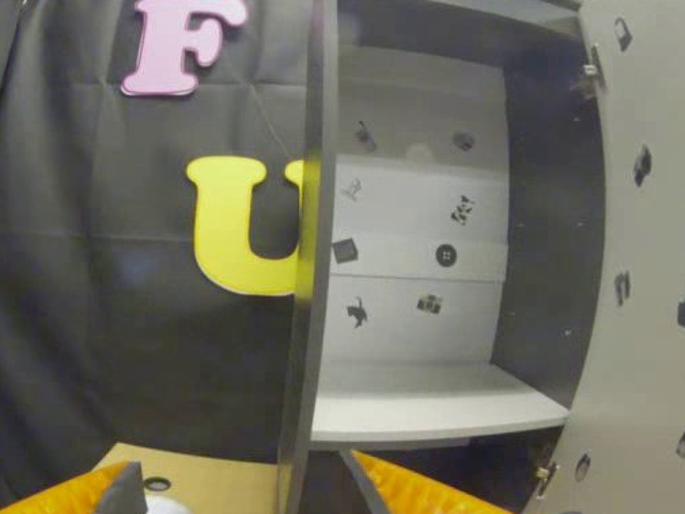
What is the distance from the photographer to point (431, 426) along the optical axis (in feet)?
0.76

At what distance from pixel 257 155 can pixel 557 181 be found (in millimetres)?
277

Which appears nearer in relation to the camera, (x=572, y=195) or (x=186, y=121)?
(x=572, y=195)

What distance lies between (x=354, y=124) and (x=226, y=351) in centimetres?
26.7

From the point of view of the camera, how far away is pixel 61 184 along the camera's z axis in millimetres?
375

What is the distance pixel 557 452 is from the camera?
0.23m

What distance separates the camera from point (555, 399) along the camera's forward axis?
0.26m

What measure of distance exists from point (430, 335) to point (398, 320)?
0.03 meters

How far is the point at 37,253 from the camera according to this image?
1.211ft

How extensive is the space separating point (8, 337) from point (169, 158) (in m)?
0.29

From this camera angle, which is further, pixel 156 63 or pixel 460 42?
pixel 156 63

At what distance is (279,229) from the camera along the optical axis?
1.342 ft

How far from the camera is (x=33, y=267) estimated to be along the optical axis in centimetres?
36.8

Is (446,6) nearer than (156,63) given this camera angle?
Yes

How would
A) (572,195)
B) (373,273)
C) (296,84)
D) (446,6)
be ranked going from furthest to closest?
(296,84)
(373,273)
(572,195)
(446,6)

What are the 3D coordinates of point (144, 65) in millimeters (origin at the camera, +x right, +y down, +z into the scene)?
(-203, -238, 393)

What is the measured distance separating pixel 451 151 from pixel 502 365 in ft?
0.66

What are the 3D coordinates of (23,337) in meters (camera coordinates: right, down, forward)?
(-0.335, 0.104, 0.367)

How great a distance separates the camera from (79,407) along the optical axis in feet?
1.26

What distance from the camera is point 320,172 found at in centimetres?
19.2

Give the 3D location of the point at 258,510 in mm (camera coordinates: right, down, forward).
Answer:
(-61, 264, 331)

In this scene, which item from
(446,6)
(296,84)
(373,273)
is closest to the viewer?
(446,6)

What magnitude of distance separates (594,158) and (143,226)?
0.39m
